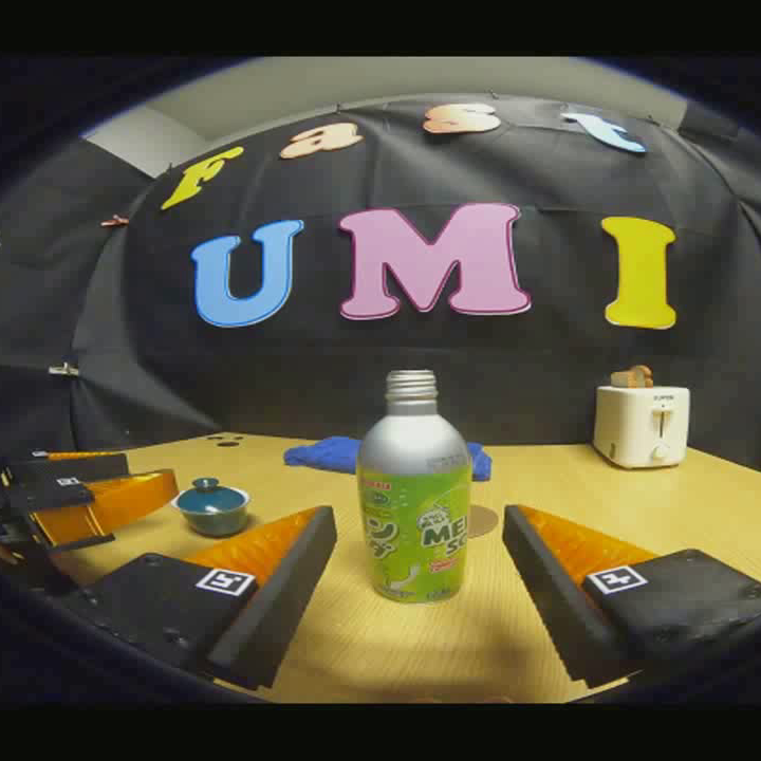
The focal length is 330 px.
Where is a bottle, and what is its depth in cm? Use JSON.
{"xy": [413, 463], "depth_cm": 16.8}
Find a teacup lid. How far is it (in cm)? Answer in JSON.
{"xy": [211, 498], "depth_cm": 27.8}
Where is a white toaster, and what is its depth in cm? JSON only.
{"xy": [639, 413], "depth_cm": 43.6}
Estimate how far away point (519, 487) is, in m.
0.440
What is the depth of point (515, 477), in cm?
48.9
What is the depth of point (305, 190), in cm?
62.2
